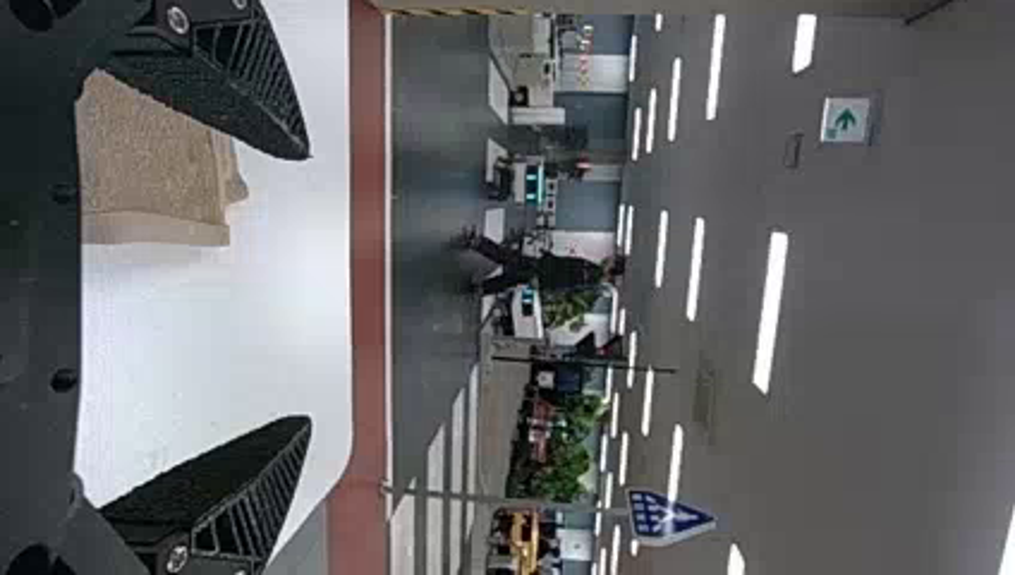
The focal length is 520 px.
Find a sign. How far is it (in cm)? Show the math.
Pixel: (848, 111)
Edge pixels: (822, 120), (867, 120)
Size in pixels = 867 - 822 = 45 px
Real size: about 23.2 cm
Depth = focal length * real size / size in pixels = 520 * 23.2 / 45 = 268.1 cm
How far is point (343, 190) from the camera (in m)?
0.628
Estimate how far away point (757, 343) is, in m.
4.326
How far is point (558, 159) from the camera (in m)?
12.697
